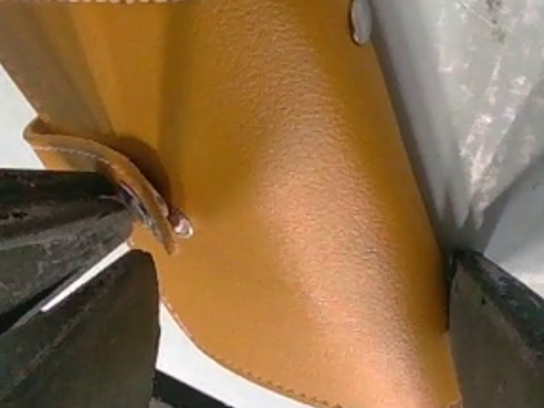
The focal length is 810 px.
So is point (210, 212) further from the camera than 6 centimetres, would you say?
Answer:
yep
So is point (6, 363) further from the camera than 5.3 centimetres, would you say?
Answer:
yep
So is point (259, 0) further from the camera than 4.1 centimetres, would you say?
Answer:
yep
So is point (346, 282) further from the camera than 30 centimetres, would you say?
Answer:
nope
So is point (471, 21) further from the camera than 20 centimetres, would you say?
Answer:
nope
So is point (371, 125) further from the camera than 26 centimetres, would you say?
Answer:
nope
